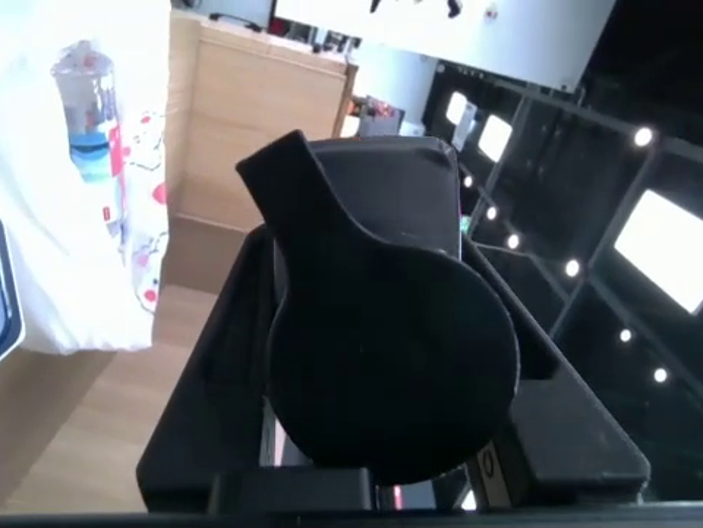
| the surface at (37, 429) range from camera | 0.499 m. |
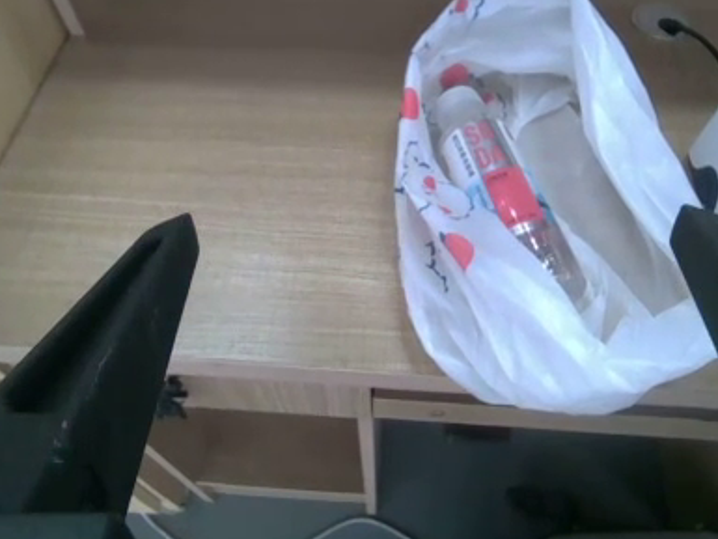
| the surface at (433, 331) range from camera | 0.394 m. |
